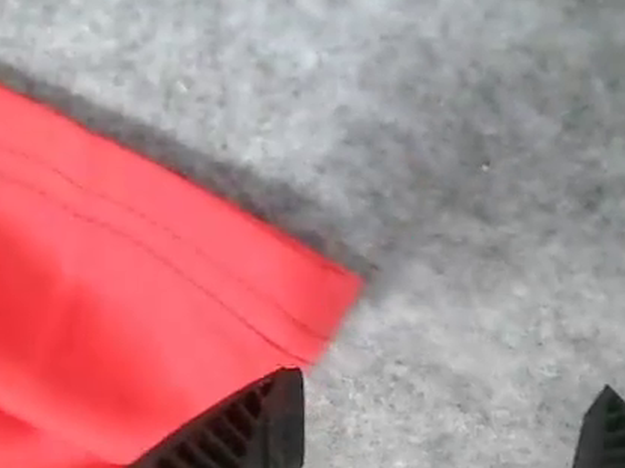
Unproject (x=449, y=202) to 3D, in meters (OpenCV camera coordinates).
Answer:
(0.027, -0.006, 0.131)

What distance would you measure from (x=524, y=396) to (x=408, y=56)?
0.076m

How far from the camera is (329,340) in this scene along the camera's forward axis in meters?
0.143

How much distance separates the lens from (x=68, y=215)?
0.132 metres

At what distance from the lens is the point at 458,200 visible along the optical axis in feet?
0.431

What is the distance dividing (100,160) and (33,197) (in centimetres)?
1.5

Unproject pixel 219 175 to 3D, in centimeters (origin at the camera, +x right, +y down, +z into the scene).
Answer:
(-1.8, -1.1, 13.4)

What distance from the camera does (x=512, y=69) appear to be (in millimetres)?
122

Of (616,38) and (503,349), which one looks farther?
(503,349)

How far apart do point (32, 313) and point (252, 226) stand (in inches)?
1.86

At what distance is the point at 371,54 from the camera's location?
124mm

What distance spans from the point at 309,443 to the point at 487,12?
0.098 m

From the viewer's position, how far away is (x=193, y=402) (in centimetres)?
14.3

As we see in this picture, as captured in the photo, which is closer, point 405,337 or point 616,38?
point 616,38

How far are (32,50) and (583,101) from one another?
0.328ft

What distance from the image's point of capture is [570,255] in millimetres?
133

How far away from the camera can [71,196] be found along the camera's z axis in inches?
5.15

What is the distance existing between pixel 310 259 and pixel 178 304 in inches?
1.09

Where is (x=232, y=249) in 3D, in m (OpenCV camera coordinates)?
(-0.015, 0.003, 0.132)

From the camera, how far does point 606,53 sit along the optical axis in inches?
4.72
